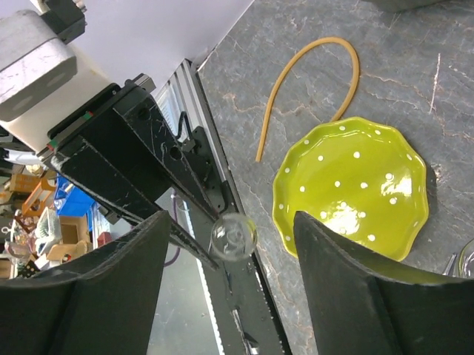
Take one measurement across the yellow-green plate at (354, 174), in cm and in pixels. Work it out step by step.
Physical size ≈ 18.9 cm
Edge pixels: (273, 184), (425, 190)
Apparent size = √((425 − 273)² + (190 − 184)²) = 152 px
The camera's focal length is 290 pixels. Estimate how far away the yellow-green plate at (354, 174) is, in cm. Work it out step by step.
Distance from the camera = focal length × physical size ÷ apparent size = 290 × 18.9 ÷ 152 = 36.1 cm
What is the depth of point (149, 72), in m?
0.711
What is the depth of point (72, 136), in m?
0.156
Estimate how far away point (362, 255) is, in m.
0.086
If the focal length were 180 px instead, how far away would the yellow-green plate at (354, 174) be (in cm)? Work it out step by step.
Distance from the camera = focal length × physical size ÷ apparent size = 180 × 18.9 ÷ 152 = 22.4 cm
